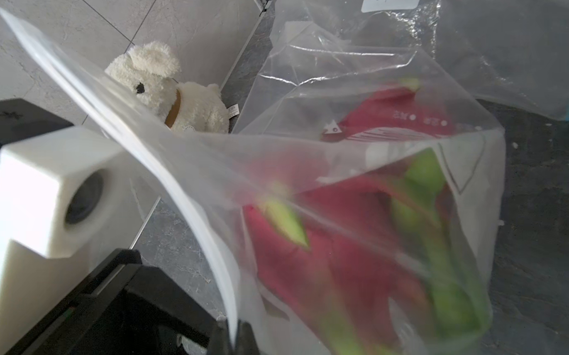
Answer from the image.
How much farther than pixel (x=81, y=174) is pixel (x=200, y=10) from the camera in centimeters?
49.9 centimeters.
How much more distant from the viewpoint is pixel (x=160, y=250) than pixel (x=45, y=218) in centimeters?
41.3 centimeters.
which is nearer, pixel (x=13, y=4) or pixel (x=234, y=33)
Pixel (x=13, y=4).
